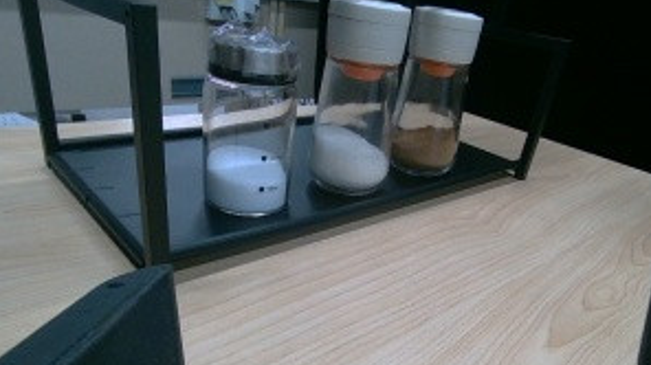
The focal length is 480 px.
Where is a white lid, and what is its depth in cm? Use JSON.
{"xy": [370, 23], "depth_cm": 33.9}
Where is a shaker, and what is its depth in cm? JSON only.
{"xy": [249, 91], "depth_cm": 30.4}
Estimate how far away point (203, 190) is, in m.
0.358
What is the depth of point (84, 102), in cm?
146.9
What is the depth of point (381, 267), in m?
0.332
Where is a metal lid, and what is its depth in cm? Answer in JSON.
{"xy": [254, 58], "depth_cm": 29.4}
